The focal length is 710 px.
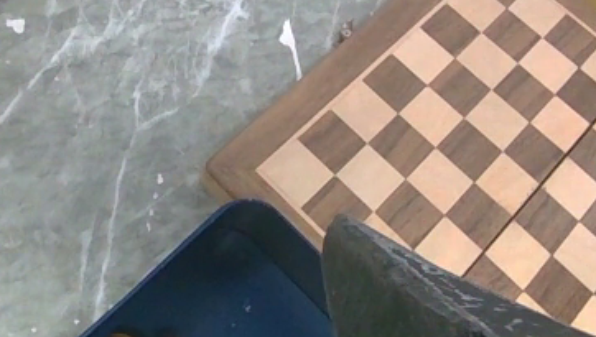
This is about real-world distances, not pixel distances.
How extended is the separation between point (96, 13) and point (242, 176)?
5.83 inches

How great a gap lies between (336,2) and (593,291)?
0.237 metres

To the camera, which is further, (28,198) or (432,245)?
(432,245)

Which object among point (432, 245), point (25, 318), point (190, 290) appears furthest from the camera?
point (432, 245)

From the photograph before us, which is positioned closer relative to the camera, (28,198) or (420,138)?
(28,198)

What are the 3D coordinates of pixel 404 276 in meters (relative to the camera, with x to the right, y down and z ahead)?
(0.015, 0.016, 0.110)

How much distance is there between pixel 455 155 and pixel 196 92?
0.160 metres

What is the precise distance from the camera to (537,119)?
1.583 ft

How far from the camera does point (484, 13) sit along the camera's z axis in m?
0.505

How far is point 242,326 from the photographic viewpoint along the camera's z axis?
398 millimetres

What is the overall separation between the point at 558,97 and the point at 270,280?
0.224 m

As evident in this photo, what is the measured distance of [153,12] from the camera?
1.499 ft

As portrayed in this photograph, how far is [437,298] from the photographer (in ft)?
0.334

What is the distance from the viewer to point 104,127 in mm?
417

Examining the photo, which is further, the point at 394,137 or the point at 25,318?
the point at 394,137

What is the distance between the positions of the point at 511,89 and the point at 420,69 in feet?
0.195

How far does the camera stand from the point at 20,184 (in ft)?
1.273

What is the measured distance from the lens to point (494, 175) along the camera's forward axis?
1.498 feet

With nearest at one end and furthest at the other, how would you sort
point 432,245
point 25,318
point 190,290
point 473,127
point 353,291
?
1. point 353,291
2. point 25,318
3. point 190,290
4. point 432,245
5. point 473,127

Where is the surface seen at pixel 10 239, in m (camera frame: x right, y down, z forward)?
(-0.159, 0.040, 0.375)

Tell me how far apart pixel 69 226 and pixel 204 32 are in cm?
15.8

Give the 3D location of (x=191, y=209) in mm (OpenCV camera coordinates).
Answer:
(-63, 24, 416)

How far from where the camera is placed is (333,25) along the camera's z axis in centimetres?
49.6
